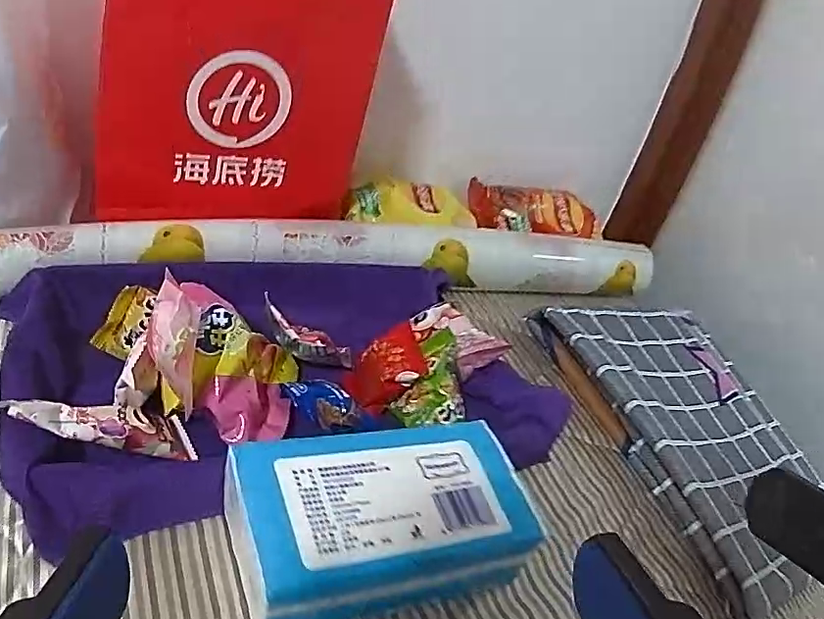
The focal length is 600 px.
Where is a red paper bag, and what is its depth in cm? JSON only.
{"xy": [245, 85], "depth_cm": 43.4}
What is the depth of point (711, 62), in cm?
60.5
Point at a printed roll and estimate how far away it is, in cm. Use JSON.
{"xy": [225, 262], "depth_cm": 47.4}
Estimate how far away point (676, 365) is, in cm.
54.1
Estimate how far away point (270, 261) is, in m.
0.488
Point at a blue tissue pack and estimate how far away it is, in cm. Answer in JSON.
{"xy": [382, 527], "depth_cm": 28.6}
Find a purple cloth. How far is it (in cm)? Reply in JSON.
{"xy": [88, 478], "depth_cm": 29.2}
